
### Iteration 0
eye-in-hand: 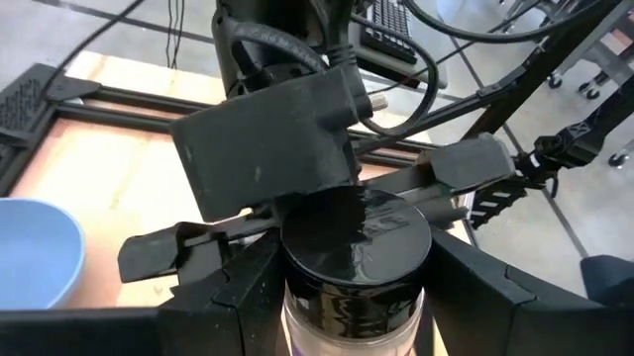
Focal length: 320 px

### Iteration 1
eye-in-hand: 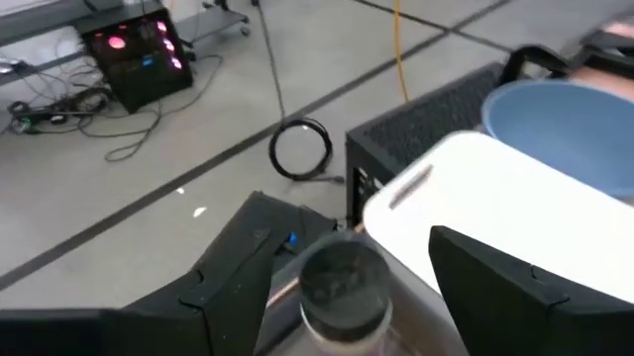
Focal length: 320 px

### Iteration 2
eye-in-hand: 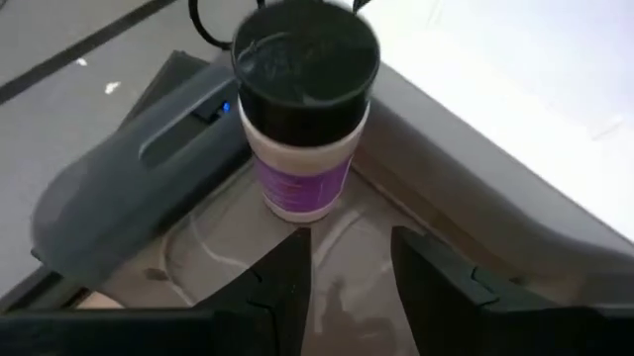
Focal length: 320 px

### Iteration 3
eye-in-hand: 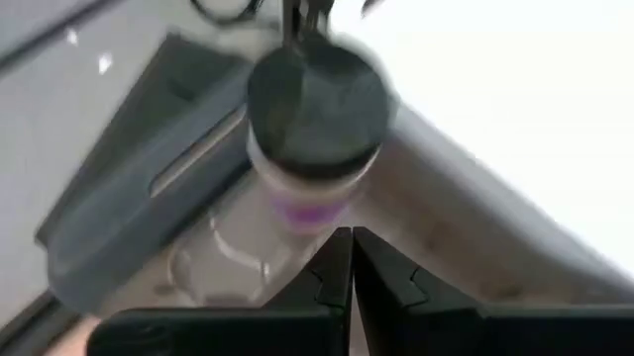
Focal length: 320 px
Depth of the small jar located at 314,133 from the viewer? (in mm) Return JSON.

{"answer_mm": 80}

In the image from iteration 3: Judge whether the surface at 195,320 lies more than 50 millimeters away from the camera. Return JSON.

{"answer": false}

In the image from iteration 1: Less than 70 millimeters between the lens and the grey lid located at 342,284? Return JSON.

{"answer": false}

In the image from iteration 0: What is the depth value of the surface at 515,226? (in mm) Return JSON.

{"answer_mm": 1927}

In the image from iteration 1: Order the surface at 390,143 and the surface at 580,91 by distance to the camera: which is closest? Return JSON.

{"answer": "surface at 580,91"}

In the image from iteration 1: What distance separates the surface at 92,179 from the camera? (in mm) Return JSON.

{"answer_mm": 1577}

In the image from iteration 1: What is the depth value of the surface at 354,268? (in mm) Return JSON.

{"answer_mm": 151}

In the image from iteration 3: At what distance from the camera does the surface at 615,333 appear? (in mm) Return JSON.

{"answer_mm": 35}

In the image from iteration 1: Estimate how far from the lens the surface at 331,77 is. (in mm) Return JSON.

{"answer_mm": 2048}

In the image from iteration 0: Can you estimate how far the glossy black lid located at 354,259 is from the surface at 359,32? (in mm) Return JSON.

{"answer_mm": 852}

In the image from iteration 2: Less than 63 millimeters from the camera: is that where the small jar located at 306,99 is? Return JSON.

{"answer": false}

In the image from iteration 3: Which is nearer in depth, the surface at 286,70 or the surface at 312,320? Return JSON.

{"answer": "surface at 312,320"}

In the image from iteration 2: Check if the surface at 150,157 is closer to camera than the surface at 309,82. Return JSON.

{"answer": false}

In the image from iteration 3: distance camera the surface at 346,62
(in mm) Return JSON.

{"answer_mm": 87}

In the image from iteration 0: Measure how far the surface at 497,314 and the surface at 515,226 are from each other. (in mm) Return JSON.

{"answer_mm": 2206}

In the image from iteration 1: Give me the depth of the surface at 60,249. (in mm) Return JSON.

{"answer_mm": 1316}

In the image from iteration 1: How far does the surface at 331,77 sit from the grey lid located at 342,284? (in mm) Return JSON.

{"answer_mm": 2031}

